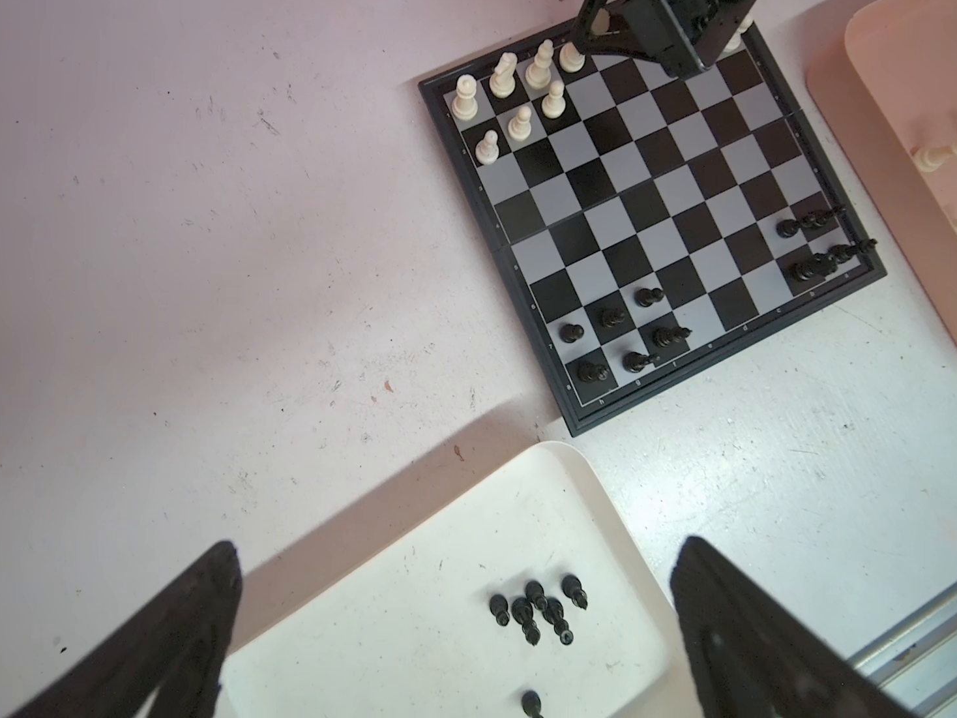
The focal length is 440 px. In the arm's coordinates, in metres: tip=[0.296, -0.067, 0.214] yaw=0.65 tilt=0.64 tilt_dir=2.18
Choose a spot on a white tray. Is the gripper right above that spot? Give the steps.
White tray: at (400, 647)
Going straight down, the gripper lands at: (440, 457)
Error right in the image ≈ -0.026 m
Error up in the image ≈ -0.110 m
Image right, in the arm's axes = (cos(yaw), sin(yaw)) = (cos(0.65), sin(0.65)) = (0.796, 0.605)
Image up, in the arm's axes = (-sin(yaw), cos(yaw)) = (-0.605, 0.796)
Move = error right × image right + error up × image up = -0.026 × (0.796, 0.605) + (-0.110) × (-0.605, 0.796) = (0.046, -0.103) m
New position = tip + move = (0.296, -0.067) + (0.046, -0.103) = (0.342, -0.170) m
Length of the move = √(0.046² + (-0.103)²) = 0.113 m
Lined up (within 0.02 m)? 0.113 ≥ 0.02, so no
